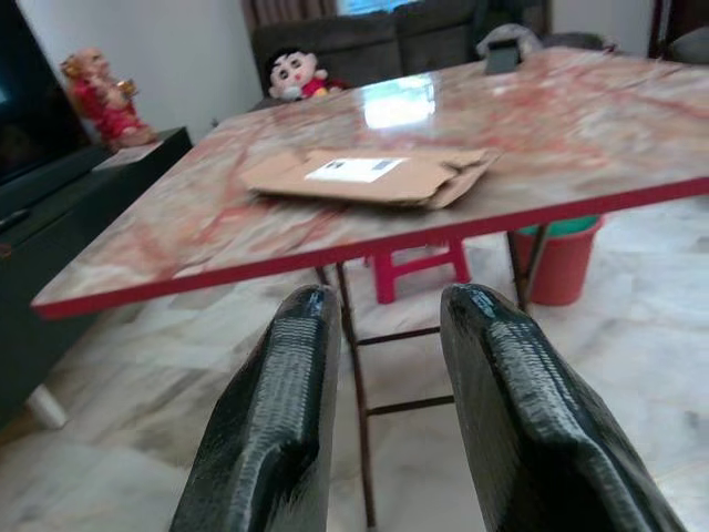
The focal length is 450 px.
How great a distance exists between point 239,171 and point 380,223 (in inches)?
13.29

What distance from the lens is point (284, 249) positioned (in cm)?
39.1

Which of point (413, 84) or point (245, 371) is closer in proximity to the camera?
point (245, 371)

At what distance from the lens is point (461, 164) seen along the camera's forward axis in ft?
1.497

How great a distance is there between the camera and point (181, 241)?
1.523 feet

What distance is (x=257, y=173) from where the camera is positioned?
58.7cm

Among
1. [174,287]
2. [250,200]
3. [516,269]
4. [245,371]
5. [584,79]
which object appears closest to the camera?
[245,371]

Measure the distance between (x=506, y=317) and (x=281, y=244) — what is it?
1.128 feet

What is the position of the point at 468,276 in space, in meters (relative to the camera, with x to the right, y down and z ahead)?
(0.356, 0.040, 1.462)

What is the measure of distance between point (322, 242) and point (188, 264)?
124mm

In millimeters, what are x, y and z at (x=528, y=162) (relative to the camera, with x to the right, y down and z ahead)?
(172, -102, 453)

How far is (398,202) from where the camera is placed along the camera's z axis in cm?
39.9

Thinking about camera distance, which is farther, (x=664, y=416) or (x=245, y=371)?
(x=664, y=416)

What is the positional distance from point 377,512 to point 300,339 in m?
0.936

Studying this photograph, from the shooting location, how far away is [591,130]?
1.641 feet

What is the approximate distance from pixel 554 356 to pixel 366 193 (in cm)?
36.7

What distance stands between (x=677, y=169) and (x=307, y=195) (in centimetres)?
32.9

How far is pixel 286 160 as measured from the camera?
64.0 cm

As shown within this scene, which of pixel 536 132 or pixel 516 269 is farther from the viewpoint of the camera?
pixel 516 269

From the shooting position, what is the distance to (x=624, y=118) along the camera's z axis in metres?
0.516

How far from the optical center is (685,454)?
2.847ft

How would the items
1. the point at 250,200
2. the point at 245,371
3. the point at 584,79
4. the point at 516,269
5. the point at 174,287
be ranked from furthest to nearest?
the point at 516,269, the point at 584,79, the point at 250,200, the point at 174,287, the point at 245,371

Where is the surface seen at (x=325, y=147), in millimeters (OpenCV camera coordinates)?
(-47, -170, 666)
